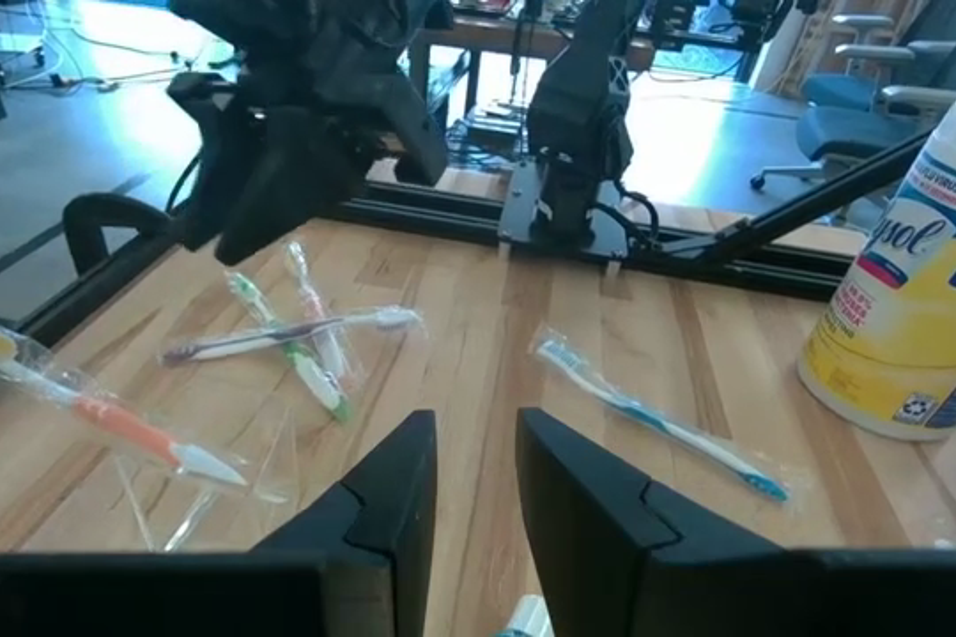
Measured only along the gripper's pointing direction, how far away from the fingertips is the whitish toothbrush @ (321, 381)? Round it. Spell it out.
twenty-seven centimetres

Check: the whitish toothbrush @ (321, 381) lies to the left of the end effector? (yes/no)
yes

